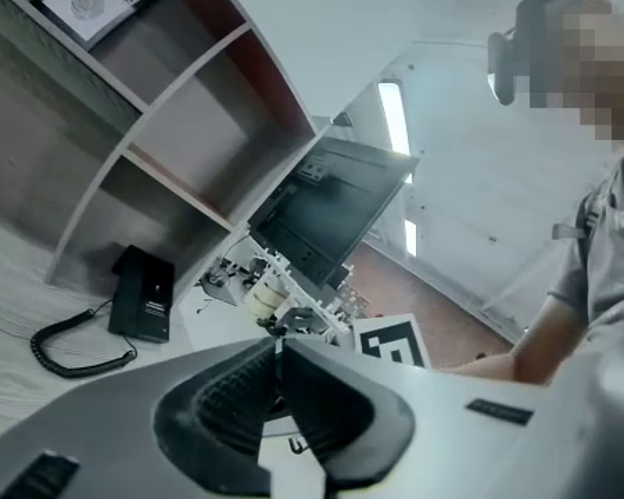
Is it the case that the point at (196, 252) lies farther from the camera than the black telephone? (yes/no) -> Yes.
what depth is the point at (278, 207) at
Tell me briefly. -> 1.076 metres.
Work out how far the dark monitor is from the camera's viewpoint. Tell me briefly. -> Close to 0.921 metres.
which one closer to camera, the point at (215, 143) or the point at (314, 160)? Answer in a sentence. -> It looks like the point at (215, 143) is nearer.
